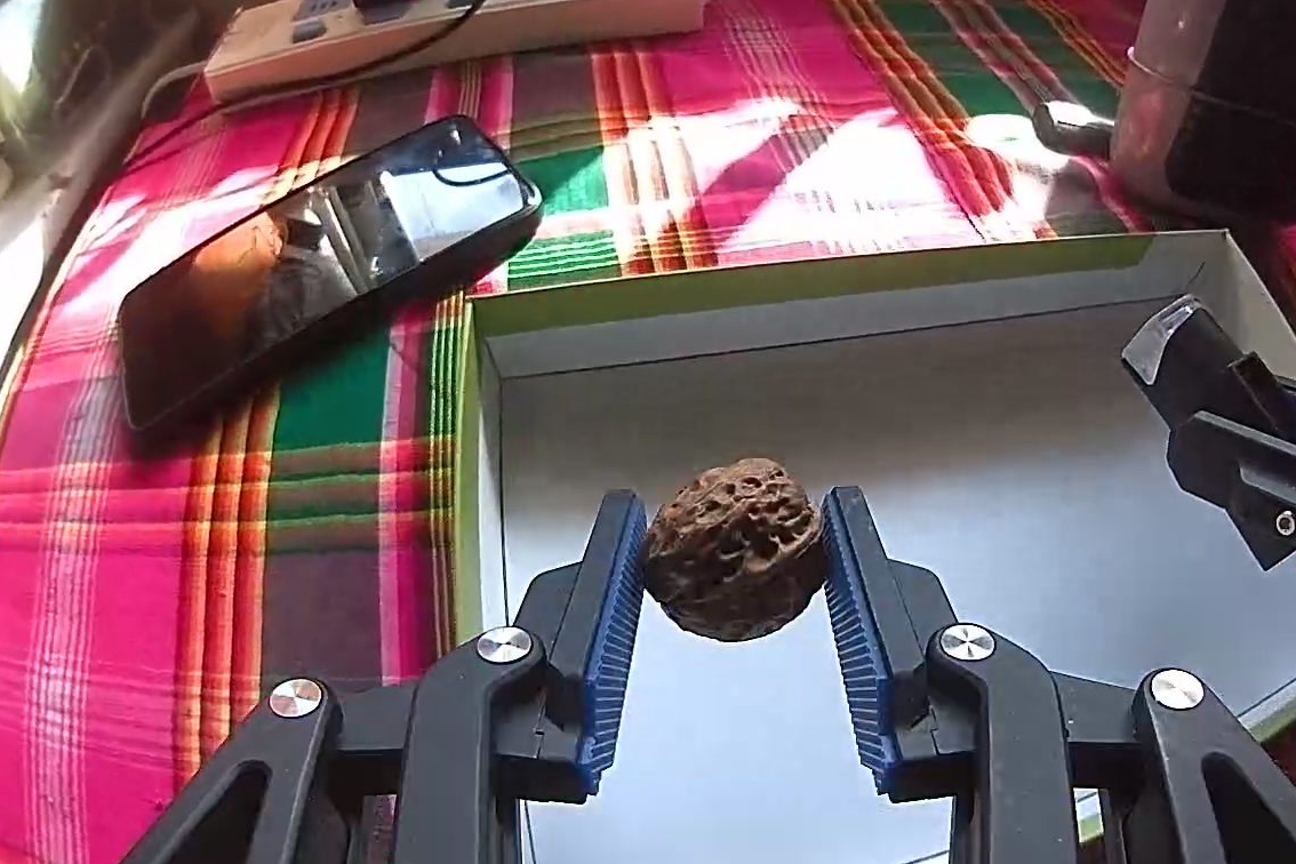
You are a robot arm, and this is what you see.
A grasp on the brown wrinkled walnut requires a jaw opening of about 2.8 cm.
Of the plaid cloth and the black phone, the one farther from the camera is the plaid cloth.
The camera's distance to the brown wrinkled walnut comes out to 10.1 cm.
